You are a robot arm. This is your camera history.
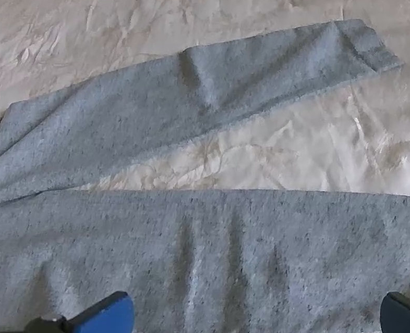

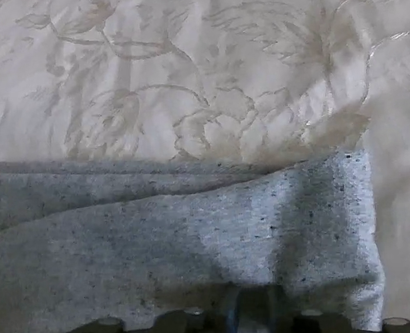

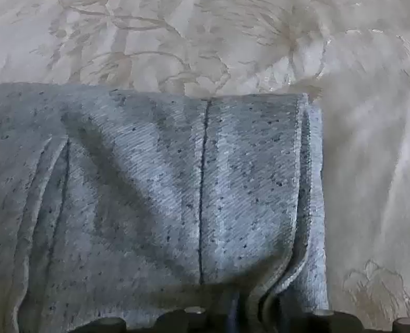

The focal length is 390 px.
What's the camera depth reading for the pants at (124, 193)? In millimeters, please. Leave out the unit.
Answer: 139
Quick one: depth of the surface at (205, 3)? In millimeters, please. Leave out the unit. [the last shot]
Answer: 249
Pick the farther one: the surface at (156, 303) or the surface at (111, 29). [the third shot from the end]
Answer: surface at (111, 29)
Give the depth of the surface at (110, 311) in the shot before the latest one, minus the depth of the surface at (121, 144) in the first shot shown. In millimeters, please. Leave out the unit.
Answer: -342
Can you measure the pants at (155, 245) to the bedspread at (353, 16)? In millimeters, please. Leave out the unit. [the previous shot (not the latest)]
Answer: 145
